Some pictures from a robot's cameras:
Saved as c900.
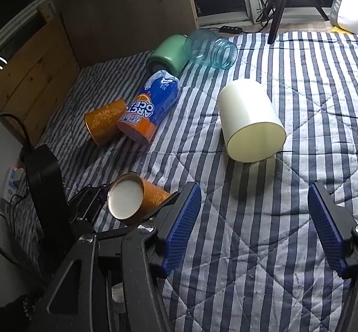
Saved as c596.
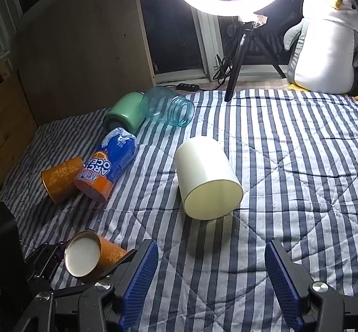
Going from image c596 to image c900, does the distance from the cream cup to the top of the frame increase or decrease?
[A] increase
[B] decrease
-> [B] decrease
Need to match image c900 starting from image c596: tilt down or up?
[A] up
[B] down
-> [B] down
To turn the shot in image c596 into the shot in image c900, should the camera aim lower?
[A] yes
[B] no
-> [A] yes
